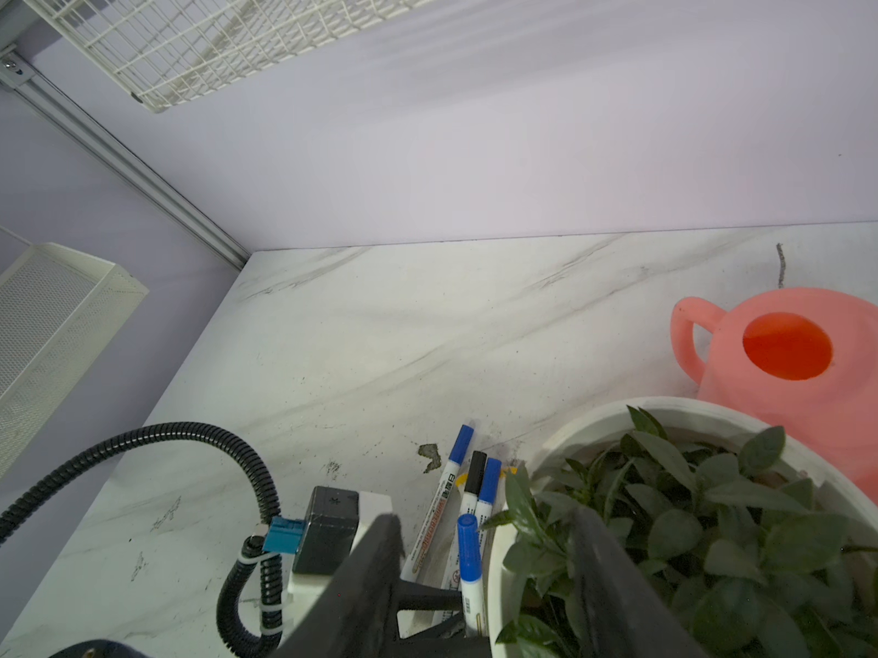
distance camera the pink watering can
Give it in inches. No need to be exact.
8 inches from the camera.

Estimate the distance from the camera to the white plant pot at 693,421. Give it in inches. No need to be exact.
7 inches.

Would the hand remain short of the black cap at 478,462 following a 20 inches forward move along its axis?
No.

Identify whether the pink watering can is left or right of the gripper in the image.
Right, as far as I can tell.

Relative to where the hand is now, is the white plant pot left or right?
I'm going with right.

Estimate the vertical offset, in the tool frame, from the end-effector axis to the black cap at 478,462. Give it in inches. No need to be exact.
It's 7 inches down.

